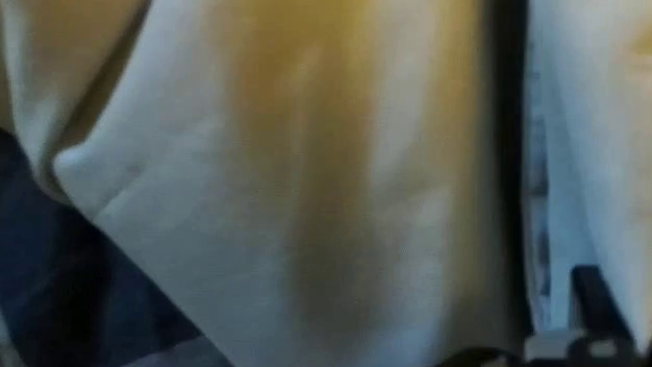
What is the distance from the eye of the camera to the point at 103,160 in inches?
6.58

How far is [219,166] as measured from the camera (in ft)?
0.524

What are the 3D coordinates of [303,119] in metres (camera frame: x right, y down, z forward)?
(-0.004, -0.013, 0.159)

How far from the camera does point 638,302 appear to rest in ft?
0.441

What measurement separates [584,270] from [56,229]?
0.435ft

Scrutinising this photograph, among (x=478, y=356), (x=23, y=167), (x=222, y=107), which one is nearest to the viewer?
(x=478, y=356)

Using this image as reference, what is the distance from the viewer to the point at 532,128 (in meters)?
0.155

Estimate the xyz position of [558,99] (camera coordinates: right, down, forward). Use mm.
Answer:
(43, -16, 138)

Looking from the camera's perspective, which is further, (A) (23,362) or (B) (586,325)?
(A) (23,362)

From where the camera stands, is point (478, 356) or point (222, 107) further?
point (222, 107)

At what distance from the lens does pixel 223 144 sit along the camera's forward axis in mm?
159

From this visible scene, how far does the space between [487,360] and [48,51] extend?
10.7 cm

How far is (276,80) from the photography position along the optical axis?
0.517 feet

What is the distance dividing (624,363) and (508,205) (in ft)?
0.179

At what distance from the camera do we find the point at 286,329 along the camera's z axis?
6.72 inches

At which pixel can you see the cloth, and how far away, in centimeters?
(354,133), 16.0 centimeters

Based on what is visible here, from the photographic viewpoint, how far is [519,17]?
161mm

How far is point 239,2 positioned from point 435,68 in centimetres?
4.0
